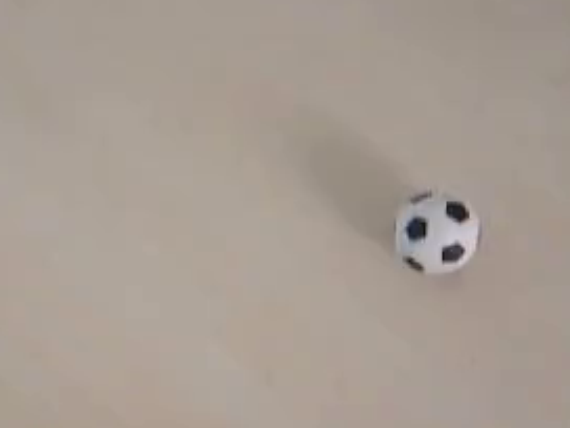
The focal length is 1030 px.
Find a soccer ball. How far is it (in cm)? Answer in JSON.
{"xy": [436, 233], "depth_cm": 44.2}
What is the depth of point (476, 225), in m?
0.446
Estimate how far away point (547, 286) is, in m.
0.442
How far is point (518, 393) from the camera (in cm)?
42.4
